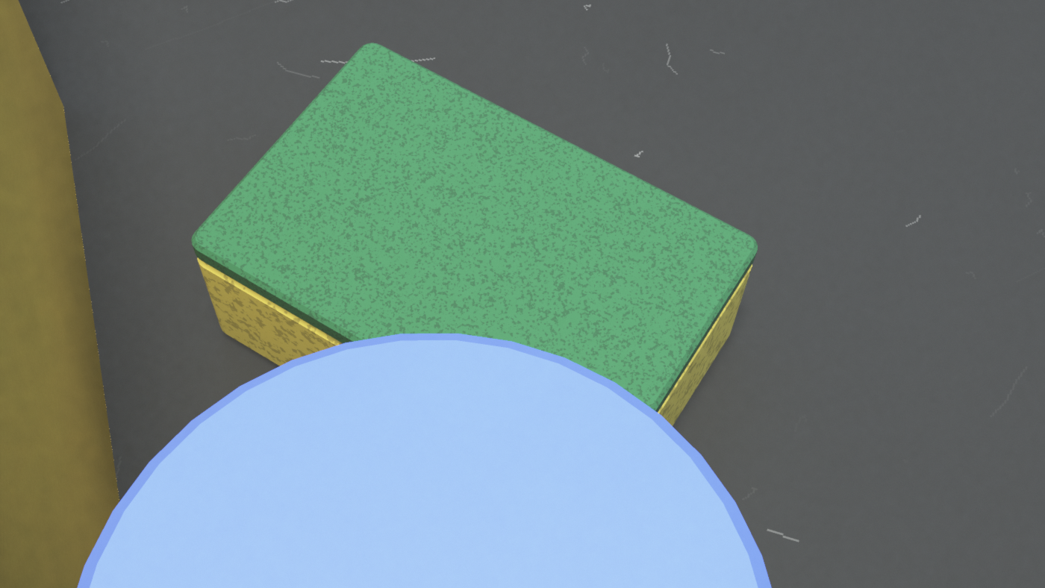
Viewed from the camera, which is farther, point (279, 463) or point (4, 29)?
point (4, 29)

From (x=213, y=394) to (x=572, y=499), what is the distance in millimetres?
186

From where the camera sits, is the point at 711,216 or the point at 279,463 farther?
the point at 711,216

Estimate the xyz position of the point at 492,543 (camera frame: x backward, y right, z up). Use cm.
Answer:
(-15.2, -0.3, -2.8)

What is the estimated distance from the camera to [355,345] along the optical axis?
164 millimetres

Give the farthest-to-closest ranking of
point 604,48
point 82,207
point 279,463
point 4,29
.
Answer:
point 604,48 → point 82,207 → point 4,29 → point 279,463

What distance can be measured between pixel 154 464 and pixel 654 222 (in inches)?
6.51

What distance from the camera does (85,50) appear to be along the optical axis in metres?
0.374

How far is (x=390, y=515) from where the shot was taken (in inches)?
6.03

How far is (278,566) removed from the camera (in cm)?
15.0

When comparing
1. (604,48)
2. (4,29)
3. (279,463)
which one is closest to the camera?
(279,463)

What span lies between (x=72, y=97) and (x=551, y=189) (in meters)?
0.143

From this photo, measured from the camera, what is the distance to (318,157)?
30.8cm

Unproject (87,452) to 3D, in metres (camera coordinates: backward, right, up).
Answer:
(-0.284, -0.090, -0.033)

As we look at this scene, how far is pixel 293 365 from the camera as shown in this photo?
0.534 ft

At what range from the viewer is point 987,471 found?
0.318 metres

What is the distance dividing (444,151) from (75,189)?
0.105 metres

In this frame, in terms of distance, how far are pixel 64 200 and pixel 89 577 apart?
0.651ft

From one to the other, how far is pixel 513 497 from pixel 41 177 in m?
0.190

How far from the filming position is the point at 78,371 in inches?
11.61

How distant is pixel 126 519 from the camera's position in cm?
15.2

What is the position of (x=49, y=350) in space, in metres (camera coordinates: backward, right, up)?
(-0.268, -0.092, -0.011)
